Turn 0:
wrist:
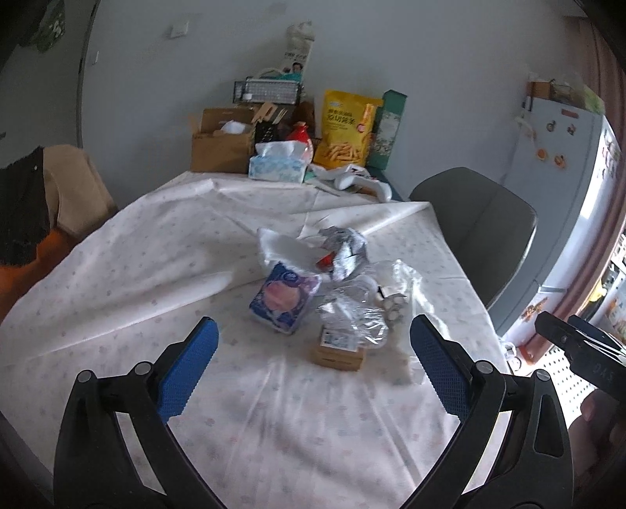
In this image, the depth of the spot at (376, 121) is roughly 88.0 centimetres.
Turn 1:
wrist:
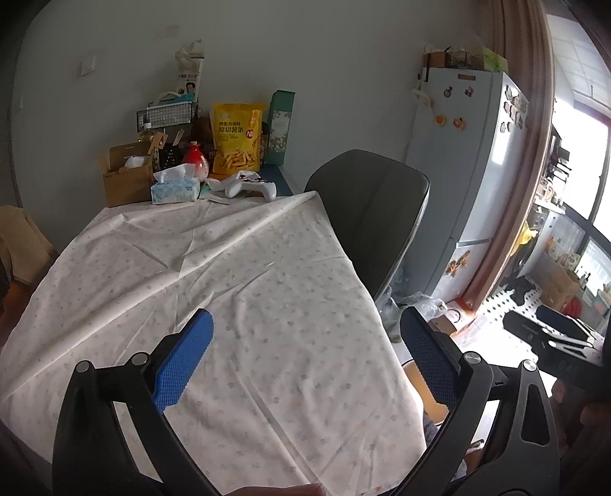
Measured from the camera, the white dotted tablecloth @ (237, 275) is 39.6 centimetres away.
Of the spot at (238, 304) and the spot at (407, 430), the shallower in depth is the spot at (407, 430).
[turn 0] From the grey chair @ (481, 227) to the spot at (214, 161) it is 81.0 centimetres.
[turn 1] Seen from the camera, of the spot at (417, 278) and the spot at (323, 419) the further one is the spot at (417, 278).
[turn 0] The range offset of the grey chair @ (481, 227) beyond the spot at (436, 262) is 21.3 centimetres.
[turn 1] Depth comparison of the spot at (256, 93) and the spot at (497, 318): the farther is the spot at (497, 318).
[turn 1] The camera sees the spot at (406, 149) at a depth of 120.8 centimetres.
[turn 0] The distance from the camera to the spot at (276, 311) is 23.4 centimetres.
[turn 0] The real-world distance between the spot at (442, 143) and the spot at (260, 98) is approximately 82.9 centimetres.
